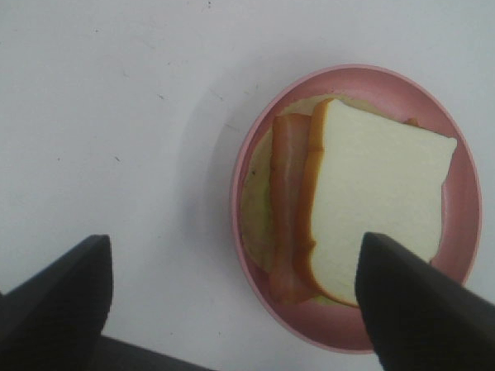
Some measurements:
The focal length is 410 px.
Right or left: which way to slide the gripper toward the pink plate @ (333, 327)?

The pink plate @ (333, 327) lies to the gripper's right.

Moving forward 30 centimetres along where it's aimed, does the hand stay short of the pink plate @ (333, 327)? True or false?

false

